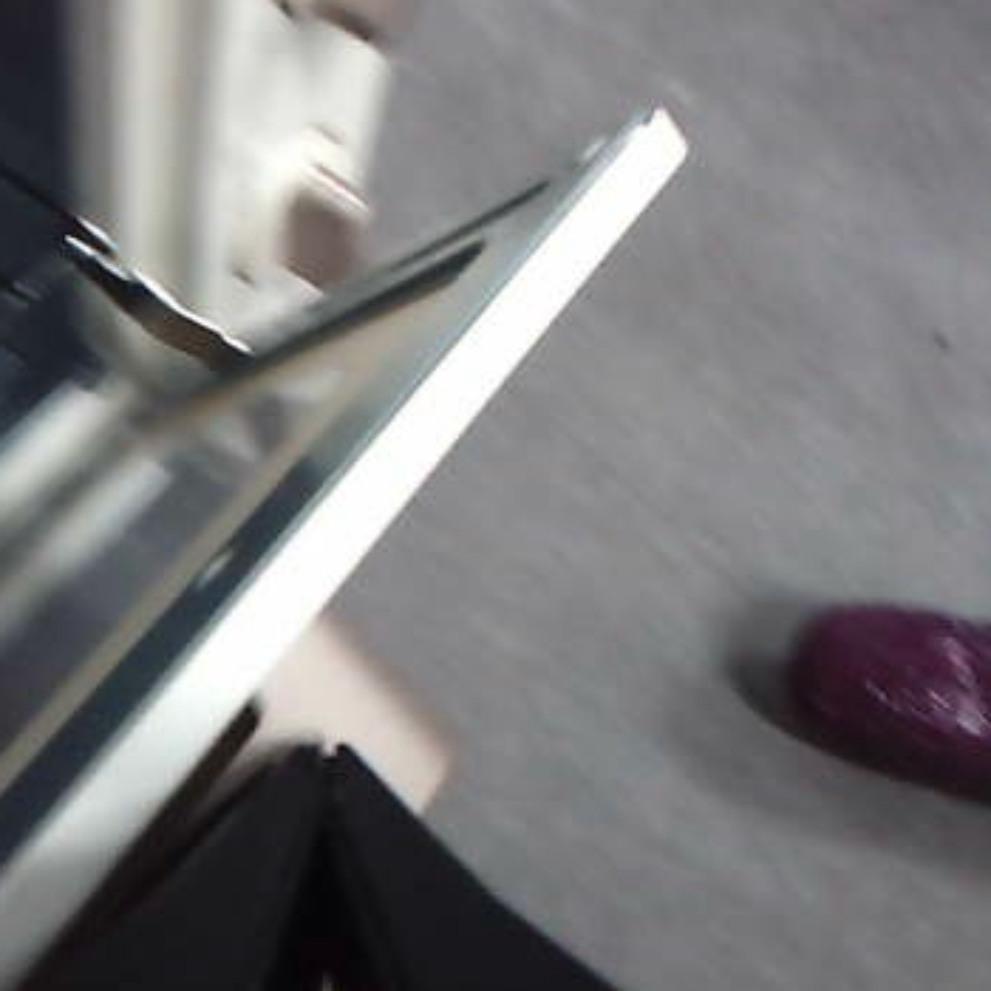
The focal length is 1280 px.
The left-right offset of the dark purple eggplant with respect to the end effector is 5.7 inches to the right.
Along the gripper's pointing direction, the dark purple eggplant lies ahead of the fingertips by 6.1 inches.
